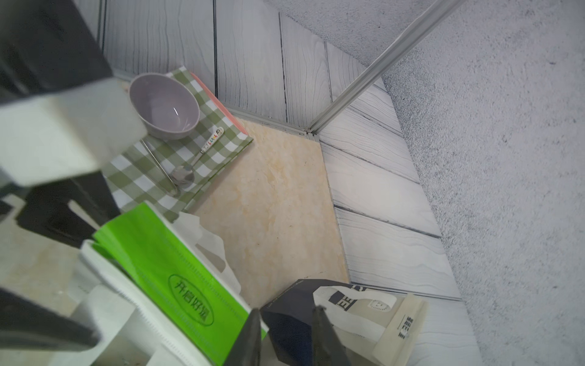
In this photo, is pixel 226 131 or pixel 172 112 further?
pixel 226 131

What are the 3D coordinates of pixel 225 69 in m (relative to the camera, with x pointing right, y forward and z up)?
(-0.145, 0.467, 0.266)

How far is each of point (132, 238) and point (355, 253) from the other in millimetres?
565

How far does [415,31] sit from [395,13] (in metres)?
0.07

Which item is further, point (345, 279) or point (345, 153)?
point (345, 153)

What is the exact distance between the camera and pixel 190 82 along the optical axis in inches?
17.87

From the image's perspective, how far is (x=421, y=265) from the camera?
0.47 meters

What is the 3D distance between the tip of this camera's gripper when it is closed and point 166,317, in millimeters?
73

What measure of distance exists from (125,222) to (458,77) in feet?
1.96

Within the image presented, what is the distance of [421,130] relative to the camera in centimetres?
48.4

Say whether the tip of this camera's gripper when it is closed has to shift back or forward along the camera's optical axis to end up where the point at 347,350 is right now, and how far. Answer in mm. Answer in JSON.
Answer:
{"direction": "forward", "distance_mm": 161}

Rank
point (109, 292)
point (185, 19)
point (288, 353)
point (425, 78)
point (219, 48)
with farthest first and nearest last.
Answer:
1. point (425, 78)
2. point (219, 48)
3. point (185, 19)
4. point (288, 353)
5. point (109, 292)

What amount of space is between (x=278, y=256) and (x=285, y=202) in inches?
5.06

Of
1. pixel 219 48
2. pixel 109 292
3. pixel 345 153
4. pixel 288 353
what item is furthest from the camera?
pixel 345 153

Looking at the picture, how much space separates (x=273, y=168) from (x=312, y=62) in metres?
0.26

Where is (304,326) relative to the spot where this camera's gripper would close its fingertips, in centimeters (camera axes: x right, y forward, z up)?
(2.2, 21.0, -13.2)

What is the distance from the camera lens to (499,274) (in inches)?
14.60

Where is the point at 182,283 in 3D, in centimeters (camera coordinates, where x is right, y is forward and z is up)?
(-6.5, 12.7, -5.1)

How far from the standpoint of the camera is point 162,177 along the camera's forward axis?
376mm

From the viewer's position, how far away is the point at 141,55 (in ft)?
1.34

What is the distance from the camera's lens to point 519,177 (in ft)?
1.16

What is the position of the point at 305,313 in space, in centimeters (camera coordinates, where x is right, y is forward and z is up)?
(2.7, 32.0, -17.3)

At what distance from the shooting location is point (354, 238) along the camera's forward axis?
594 millimetres

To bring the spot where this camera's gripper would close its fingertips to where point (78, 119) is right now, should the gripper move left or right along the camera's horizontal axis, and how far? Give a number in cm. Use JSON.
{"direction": "left", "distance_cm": 6.1}

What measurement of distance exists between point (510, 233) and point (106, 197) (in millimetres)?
562

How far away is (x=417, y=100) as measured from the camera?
49.0cm

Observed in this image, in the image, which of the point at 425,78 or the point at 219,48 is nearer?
the point at 219,48
